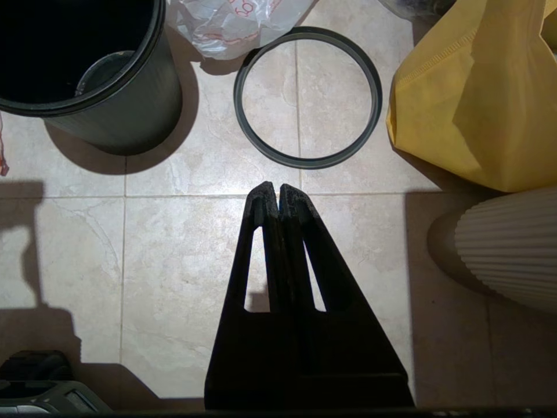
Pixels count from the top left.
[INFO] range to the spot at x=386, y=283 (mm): 641
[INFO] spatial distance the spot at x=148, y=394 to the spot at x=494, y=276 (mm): 545
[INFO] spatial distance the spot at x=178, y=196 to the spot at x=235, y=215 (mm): 104
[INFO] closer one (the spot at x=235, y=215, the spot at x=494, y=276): spot at x=494, y=276
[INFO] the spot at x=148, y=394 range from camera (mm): 592
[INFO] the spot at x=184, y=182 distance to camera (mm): 640
